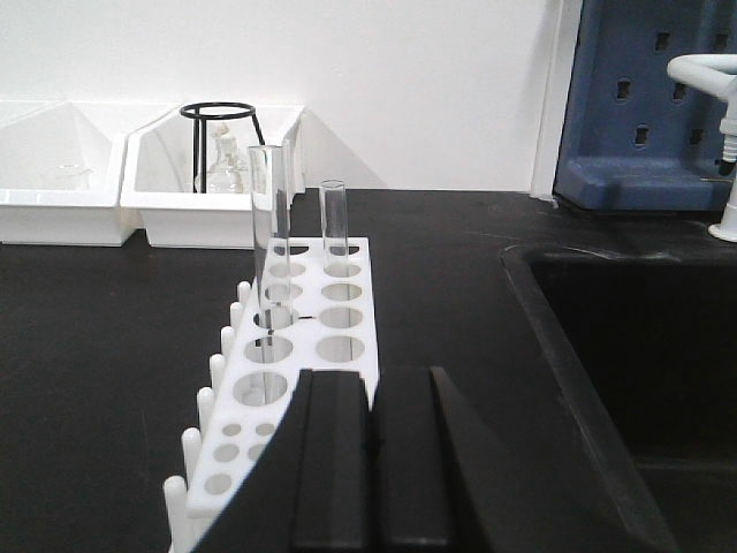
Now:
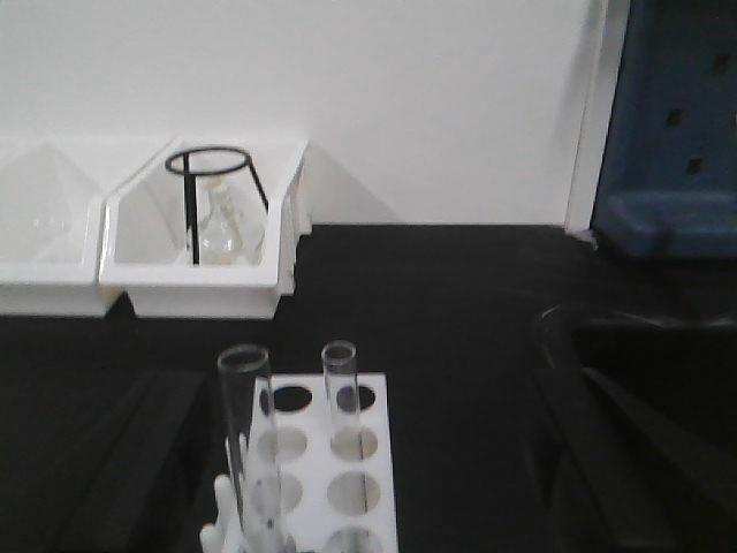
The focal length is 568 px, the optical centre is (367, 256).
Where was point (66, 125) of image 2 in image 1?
[86, 89]
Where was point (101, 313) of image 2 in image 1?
[118, 243]
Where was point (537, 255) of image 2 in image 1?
[504, 210]
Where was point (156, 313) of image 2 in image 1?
[168, 243]
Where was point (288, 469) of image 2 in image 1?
[291, 281]
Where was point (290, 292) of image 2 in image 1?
hidden
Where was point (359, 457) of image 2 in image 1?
[346, 276]
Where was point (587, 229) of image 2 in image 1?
[550, 194]
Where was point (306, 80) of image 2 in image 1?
[304, 52]
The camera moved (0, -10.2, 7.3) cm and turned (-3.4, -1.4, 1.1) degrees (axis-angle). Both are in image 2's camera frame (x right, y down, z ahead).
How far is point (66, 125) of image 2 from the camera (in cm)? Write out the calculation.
Same point in image 1: (86, 89)
Lens distortion: small
Corrected for the turn = (86, 89) rotated by (3.4, 1.4, -1.1) degrees = (94, 59)
Shift in y = 59 - 125 = -66 px
Pixels from centre = 59 - 256 = -197 px
Depth = (focal length × move down - pixels from centre × move ahead) / shift = (568 × (-10.2) - (-197) × 7.3) / (-66) = (-5793.6 - (-1438.1)) / (-66) = -4355.5 / (-66) = 66.0 cm
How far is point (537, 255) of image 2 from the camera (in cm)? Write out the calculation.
Same point in image 1: (504, 210)
Lens distortion: small
Corrected for the turn = (504, 210) rotated by (3.4, 1.4, -1.1) degrees = (519, 173)
Shift in y = 173 - 255 = -82 px
Pixels from centre = 173 - 256 = -83 px
Depth = (focal length × move down - pixels from centre × move ahead) / shift = (568 × (-10.2) - (-83) × 7.3) / (-82) = (-5793.6 - (-605.9)) / (-82) = -5187.7 / (-82) = 63.3 cm
